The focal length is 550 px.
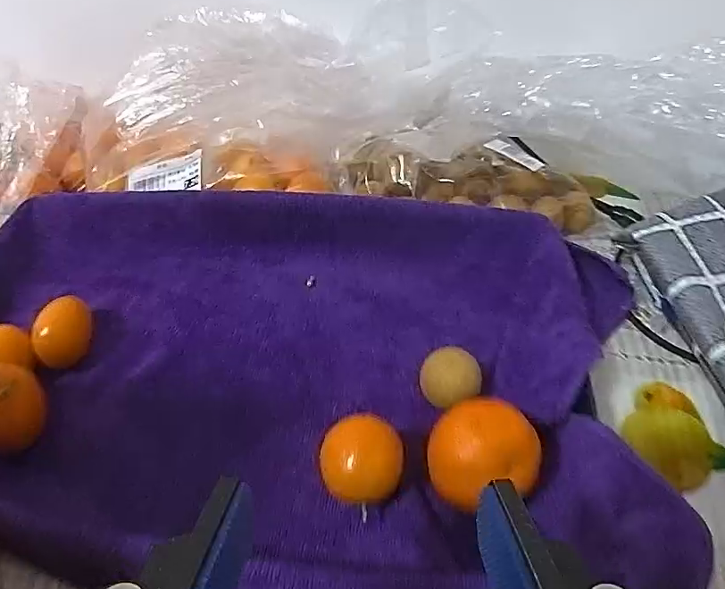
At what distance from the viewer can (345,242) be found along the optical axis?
0.301m

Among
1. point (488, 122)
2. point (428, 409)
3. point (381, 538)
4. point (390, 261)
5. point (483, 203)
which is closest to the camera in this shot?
point (381, 538)

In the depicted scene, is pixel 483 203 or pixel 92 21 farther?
pixel 92 21

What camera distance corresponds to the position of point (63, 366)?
240mm

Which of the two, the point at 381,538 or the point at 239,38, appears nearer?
the point at 381,538

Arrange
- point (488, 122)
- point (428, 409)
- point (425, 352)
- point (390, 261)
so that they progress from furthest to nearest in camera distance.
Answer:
point (390, 261), point (488, 122), point (425, 352), point (428, 409)

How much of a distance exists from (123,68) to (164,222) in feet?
0.617

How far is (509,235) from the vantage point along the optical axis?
285 millimetres

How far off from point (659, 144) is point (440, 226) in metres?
0.142

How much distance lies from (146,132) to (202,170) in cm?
5.3

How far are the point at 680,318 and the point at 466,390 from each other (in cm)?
13.0

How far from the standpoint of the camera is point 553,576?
0.252 ft

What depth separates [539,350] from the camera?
0.233 metres

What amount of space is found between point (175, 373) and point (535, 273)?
0.597 ft

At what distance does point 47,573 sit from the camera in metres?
0.169

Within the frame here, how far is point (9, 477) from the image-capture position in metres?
0.198

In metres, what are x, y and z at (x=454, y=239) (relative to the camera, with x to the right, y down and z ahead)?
(0.049, -0.030, 0.292)

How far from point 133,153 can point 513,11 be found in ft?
0.921

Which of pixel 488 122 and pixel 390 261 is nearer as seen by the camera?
pixel 488 122

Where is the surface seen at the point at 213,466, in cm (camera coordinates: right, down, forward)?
(-6.1, 6.9, 21.0)

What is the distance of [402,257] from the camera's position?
0.298 metres

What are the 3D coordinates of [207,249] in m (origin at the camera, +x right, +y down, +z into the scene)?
(-0.089, -0.027, 0.309)

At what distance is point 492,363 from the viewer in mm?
249
